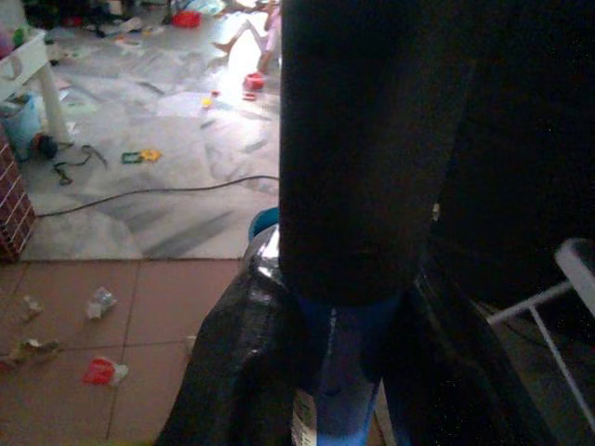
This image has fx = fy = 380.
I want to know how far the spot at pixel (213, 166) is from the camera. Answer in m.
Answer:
1.477 m
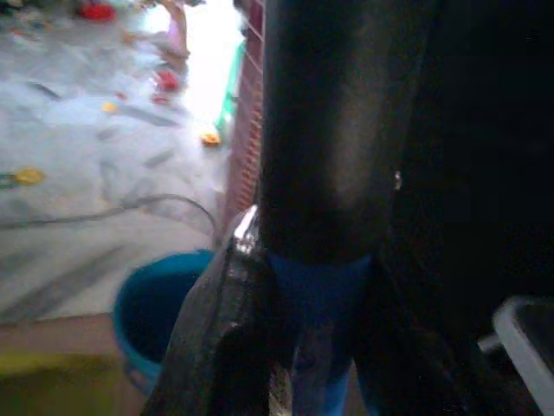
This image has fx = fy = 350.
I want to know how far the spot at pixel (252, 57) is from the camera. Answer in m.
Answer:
0.705 m
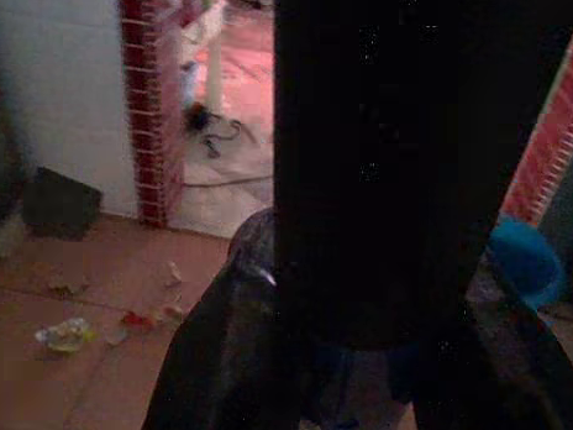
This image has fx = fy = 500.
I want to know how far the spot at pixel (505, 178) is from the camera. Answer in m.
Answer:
0.061 m
